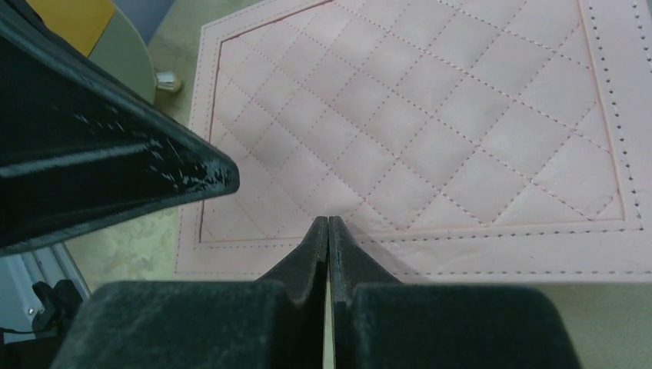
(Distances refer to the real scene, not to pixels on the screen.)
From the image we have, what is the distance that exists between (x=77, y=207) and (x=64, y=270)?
15.68 inches

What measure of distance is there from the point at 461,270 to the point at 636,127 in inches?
3.04

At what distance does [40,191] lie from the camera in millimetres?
101

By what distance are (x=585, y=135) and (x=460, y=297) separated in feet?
0.40

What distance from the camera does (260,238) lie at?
168 mm

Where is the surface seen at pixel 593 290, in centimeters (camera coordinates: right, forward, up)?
(15.1, 19.1, -5.9)

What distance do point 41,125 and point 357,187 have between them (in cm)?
11.3

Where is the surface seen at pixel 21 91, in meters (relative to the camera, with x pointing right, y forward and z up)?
(-0.086, 0.092, 0.028)

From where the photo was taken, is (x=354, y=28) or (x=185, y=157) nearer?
(x=185, y=157)

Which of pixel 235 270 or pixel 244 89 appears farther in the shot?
pixel 244 89

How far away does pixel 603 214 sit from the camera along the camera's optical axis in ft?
0.37

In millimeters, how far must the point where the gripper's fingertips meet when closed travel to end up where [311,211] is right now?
14

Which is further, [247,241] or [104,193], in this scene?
[247,241]

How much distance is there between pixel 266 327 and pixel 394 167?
0.403 feet

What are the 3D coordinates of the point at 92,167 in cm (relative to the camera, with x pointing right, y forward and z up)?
(-7.7, 10.6, 0.7)

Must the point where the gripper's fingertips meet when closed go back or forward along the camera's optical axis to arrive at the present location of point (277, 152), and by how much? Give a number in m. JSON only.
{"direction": "forward", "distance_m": 0.026}

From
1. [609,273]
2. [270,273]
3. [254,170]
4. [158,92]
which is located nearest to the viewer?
[270,273]

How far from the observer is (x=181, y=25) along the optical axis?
0.42 m

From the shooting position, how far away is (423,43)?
155 millimetres

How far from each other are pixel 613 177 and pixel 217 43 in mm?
220

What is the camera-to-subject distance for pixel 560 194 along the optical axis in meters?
0.12

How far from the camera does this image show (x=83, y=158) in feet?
0.34

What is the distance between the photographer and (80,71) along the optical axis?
97 millimetres

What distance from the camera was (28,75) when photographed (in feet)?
0.30

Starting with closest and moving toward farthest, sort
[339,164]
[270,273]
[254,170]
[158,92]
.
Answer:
[270,273] → [339,164] → [254,170] → [158,92]

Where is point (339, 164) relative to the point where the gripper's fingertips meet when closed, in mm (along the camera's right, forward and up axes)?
(5, 10, 27)

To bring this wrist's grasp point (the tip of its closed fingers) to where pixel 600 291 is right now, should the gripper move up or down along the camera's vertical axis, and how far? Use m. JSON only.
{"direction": "down", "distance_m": 0.043}
